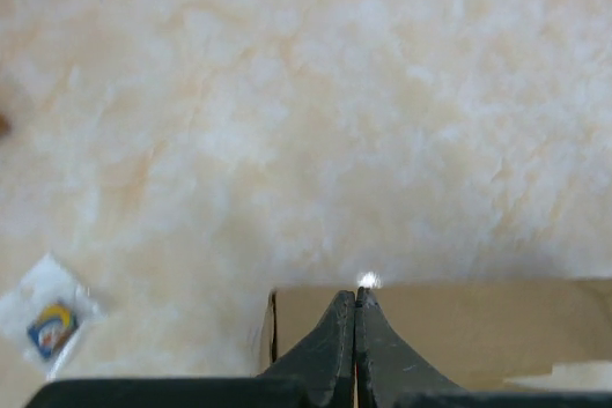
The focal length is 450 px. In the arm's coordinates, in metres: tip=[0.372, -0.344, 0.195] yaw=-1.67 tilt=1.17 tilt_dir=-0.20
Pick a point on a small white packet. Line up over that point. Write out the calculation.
Small white packet: pixel (50, 314)
Spot straight below the gripper: (298, 342)
Gap right in the picture ≈ -0.151 m
Gap up in the picture ≈ 0.012 m
Picture right, in the arm's axes = (cos(yaw), sin(yaw)) = (cos(-1.67), sin(-1.67)) = (-0.099, -0.995)
Picture up, in the arm's axes = (-sin(yaw), cos(yaw)) = (0.995, -0.099)
Move = gap right × picture right + gap up × picture up = -0.151 × (-0.099, -0.995) + 0.012 × (0.995, -0.099) = (0.027, 0.149) m
Target = tip + move = (0.372, -0.344) + (0.027, 0.149) = (0.399, -0.195) m
Length of the move = √(0.027² + 0.149²) = 0.151 m
Lined up before the move (within 0.02 m)? 0.151 ≥ 0.02, so no
